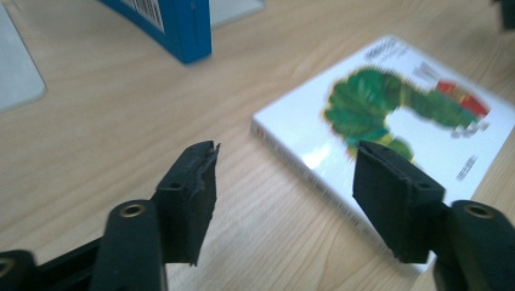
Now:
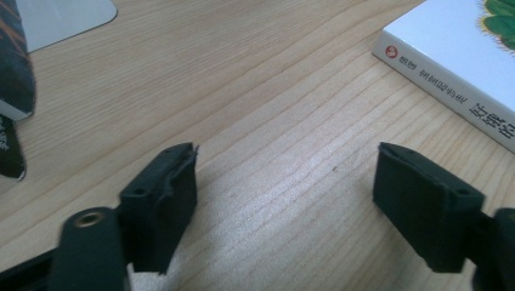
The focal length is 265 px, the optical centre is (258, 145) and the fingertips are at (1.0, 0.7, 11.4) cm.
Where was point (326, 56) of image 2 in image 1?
[216, 131]
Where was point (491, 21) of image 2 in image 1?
[329, 112]
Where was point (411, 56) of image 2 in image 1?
[271, 137]
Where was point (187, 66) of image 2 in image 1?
[101, 140]
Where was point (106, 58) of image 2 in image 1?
[30, 133]
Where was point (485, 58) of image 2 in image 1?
[318, 141]
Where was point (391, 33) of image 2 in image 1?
[258, 120]
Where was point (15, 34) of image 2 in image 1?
out of view
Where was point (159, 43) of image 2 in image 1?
[80, 119]
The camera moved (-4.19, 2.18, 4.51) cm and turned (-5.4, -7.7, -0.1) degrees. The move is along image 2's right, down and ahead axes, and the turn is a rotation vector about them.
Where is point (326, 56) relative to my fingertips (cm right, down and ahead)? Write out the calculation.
In image 1: (216, 131)
Lens distortion: small
With the camera's turn undone = (216, 131) rotated by (5.4, 7.7, 0.1) degrees = (252, 106)
Disparity in x = 252 - 326 = -74 px
Pixels from centre = 252 - 258 = -6 px
Depth = (focal length * move right - pixels from centre * move ahead) / disparity = (265 * (-4.19) - (-6) * 4.51) / (-74) = (-1110.35 - (-27.06)) / (-74) = -1083.29 / (-74) = 14.6 cm
Right of the camera = (x - centre x) * depth / focal length = (326 - 258) * 14.6 / 265 = 3.7 cm
Down from the camera = (y - centre y) * depth / focal length = (56 - 145) * 14.6 / 265 = -4.9 cm
Offset = (right, down, depth) - fingertips = (3.7, -4.9, 14.6) - (1.0, 0.7, 11.4) = (2.7, -5.6, 3.2) cm
Between the fingers? no
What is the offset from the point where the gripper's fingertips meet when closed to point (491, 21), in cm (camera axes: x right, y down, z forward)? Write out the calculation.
In image 1: (329, 112)
Lens distortion: small
With the camera's turn undone = (329, 112) rotated by (5.4, 7.7, 0.1) degrees = (371, 84)
Disparity in x = 371 - 491 = -120 px
Pixels from centre = 371 - 258 = 113 px
Depth = (focal length * move right - pixels from centre * move ahead) / disparity = (265 * (-4.19) - 113 * 4.51) / (-120) = (-1110.35 - 509.63) / (-120) = -1619.98 / (-120) = 13.5 cm
Right of the camera ≈ 12.0 cm
Down from the camera ≈ -6.4 cm
Offset = (right, down, depth) - fingertips = (12.0, -6.4, 13.5) - (1.0, 0.7, 11.4) = (11.0, -7.1, 2.1) cm
Between the fingers? no
